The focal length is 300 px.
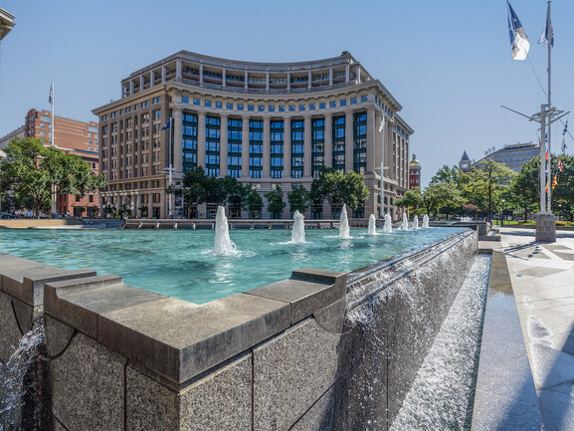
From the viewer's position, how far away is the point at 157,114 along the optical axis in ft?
230

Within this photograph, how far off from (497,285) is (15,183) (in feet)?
160

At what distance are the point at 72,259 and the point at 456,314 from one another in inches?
394

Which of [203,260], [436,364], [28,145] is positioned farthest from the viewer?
[28,145]

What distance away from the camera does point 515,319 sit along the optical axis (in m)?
4.91

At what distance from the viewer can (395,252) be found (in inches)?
396

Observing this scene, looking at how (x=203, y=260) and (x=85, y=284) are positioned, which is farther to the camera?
(x=203, y=260)

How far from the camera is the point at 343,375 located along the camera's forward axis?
300cm

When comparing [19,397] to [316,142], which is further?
[316,142]

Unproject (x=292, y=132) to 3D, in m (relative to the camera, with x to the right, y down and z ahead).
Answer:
(1.51, -19.90, 71.93)

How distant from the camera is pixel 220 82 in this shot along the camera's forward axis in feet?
243

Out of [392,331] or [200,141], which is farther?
[200,141]

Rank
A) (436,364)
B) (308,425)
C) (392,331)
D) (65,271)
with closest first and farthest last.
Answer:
(308,425) → (65,271) → (392,331) → (436,364)

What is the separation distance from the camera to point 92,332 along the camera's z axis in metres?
2.04

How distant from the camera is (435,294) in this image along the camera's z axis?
6142mm

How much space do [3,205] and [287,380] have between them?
97.6 metres

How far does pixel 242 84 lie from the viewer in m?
74.4

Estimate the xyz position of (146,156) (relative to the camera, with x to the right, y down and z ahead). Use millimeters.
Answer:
(-33094, -13942, 72401)

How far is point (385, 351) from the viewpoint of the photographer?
3781mm

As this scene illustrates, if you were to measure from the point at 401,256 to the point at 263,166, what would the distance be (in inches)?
2632

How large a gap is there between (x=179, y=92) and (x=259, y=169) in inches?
935

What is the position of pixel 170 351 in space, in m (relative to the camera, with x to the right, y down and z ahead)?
(-0.56, 0.66, 1.47)

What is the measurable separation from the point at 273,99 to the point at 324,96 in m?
12.0
